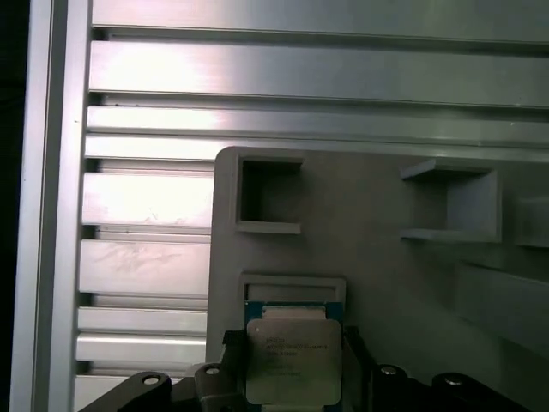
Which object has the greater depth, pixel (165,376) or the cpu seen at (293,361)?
The cpu seen at (293,361).
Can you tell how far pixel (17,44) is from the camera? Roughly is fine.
Somewhere near 0.22 m.
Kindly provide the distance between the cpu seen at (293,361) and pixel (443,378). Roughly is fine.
It's about 0.06 m.
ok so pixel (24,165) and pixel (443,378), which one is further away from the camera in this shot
The more distant is pixel (24,165).
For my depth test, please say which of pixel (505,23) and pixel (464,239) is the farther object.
Pixel (505,23) is deeper.
